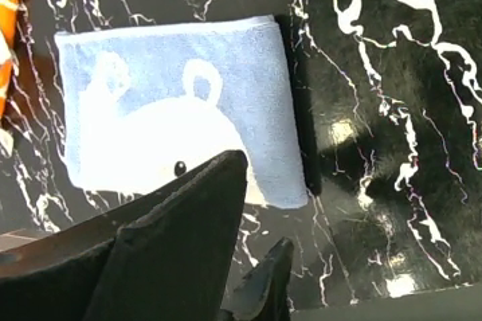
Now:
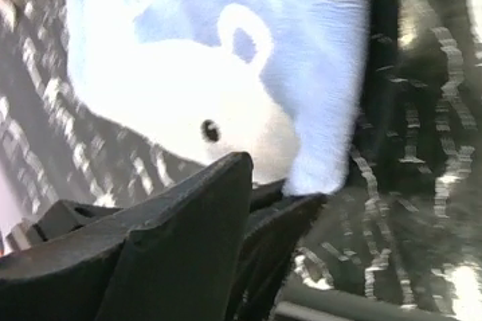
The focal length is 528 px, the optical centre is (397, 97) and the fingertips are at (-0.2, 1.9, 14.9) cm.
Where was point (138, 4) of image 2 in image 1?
[121, 88]
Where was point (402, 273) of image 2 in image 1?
[344, 269]
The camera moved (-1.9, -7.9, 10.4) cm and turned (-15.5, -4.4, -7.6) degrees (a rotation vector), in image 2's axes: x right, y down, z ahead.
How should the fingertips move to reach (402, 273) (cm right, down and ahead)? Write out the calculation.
Same point in image 1: (344, 269)
Lens distortion: small
With the camera's turn undone = (344, 269) rotated by (15.5, 4.4, 7.6) degrees = (374, 115)
Disparity in y = 115 − 273 = -158 px
Pixels from centre = 115 − 97 = 18 px
Depth = (focal length × move down − pixels from centre × move ahead) / disparity = (528 × (-7.9) − 18 × 10.4) / (-158) = (-4171.2 − 187.2) / (-158) = -4358.4 / (-158) = 27.6 cm
Right of the camera = (x − centre x) × depth / focal length = (402 − 397) × 27.6 / 528 = 0.3 cm
Down from the camera = (y − centre y) × depth / focal length = (273 − 97) × 27.6 / 528 = 9.2 cm
From the fingertips = (right, down, depth) − fingertips = (0.3, 9.2, 27.6) − (-0.2, 1.9, 14.9) = (0.5, 7.3, 12.7) cm
Between the fingers? no
